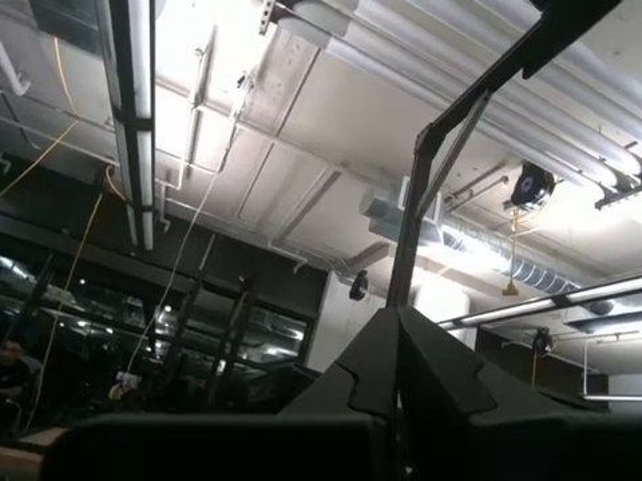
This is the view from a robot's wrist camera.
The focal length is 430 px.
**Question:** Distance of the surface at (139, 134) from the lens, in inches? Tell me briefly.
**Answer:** The camera sees the surface at (139, 134) at a depth of 86.7 inches.

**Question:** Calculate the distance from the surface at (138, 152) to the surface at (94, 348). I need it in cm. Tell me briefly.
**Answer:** The distance of the surface at (138, 152) from the surface at (94, 348) is about 198.0 centimetres.

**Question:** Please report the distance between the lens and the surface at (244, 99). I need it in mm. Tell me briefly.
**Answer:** The surface at (244, 99) appears at a camera distance of 2497 millimetres.

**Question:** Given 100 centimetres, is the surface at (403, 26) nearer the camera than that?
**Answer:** No.

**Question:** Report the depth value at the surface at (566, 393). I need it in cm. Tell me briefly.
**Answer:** The estimated depth of the surface at (566, 393) from the camera is 448.2 centimetres.

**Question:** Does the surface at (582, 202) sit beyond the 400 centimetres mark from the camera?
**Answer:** No.

